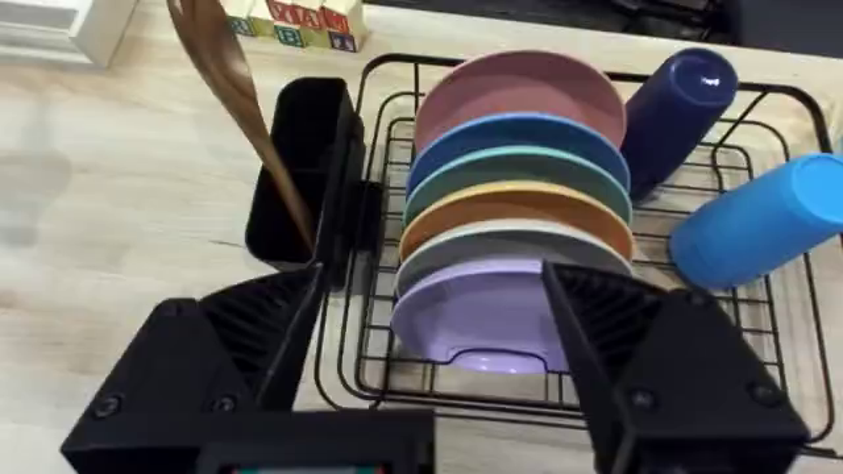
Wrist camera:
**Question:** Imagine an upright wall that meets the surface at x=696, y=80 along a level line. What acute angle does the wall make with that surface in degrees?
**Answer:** 86

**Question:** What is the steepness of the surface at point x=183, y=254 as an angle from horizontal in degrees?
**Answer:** 0

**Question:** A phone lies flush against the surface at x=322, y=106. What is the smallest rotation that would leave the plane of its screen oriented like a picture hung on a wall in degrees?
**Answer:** 5

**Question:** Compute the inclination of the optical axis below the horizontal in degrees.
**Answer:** 70

